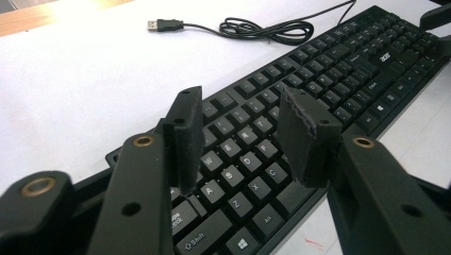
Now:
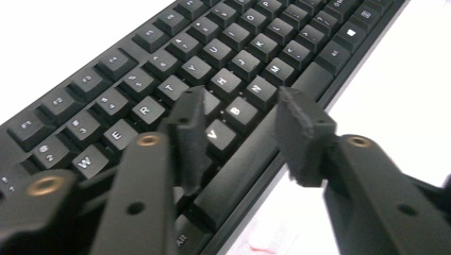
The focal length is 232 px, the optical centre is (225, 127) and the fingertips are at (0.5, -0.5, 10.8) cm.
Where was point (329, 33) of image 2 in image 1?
[364, 106]
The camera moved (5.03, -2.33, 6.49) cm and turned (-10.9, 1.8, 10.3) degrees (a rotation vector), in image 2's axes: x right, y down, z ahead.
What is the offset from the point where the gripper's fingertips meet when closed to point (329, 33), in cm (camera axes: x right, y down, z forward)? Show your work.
Match in image 1: (364, 106)
Lens distortion: small, but the parallax is too slight for a reliable depth
Depth by eye ≈ 15.5 cm
Right of the camera = (x − centre x) × depth ÷ focal length = (329 − 225) × 15.5 ÷ 232 = 6.9 cm
Down from the camera = (y − centre y) × depth ÷ focal length = (33 − 127) × 15.5 ÷ 232 = -6.3 cm
Offset = (right, down, depth) − fingertips = (6.9, -6.3, 15.5) − (0.5, -0.5, 10.8) = (6.4, -5.8, 4.7) cm
Between the fingers? no
